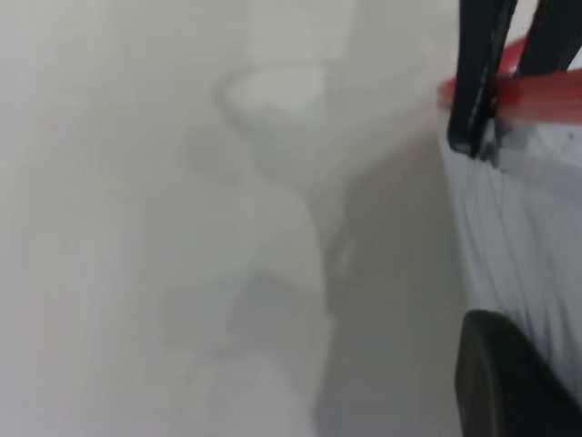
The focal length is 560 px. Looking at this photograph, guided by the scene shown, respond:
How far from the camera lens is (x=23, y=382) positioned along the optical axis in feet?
0.787

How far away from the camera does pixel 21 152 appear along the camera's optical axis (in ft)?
0.951

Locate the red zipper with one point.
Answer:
(546, 90)

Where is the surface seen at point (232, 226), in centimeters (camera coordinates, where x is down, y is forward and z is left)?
(0.1, 28.3, 3.3)

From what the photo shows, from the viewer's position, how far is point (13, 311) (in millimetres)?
255

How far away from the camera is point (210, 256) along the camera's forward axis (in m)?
0.276

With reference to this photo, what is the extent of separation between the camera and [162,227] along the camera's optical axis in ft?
0.925

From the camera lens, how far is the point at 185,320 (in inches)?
10.25

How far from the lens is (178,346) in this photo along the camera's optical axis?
0.833ft

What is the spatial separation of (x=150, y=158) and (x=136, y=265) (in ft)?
0.196

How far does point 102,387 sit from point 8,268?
7.5 centimetres

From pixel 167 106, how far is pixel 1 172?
9.1cm

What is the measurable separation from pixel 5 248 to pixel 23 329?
43 mm

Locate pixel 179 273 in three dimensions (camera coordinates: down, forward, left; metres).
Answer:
(0.024, 0.271, 0.057)

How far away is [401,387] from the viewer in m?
0.244
